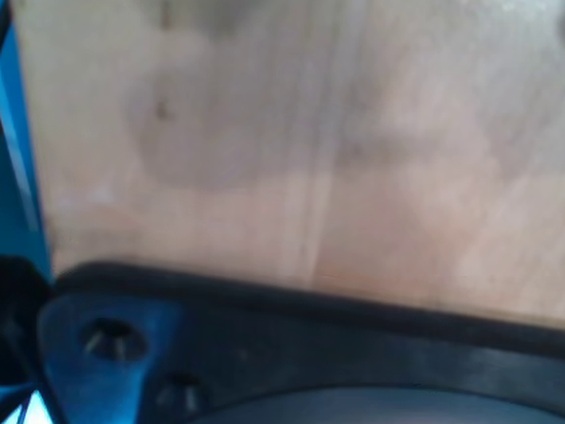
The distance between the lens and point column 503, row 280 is 12.9 centimeters.
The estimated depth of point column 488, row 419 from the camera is 13.1 centimeters.
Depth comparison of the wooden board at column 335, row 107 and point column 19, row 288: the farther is point column 19, row 288.
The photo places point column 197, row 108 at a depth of 11.3 centimeters.
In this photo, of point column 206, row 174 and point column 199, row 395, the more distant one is point column 199, row 395.
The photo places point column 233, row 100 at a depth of 11.1 centimeters.
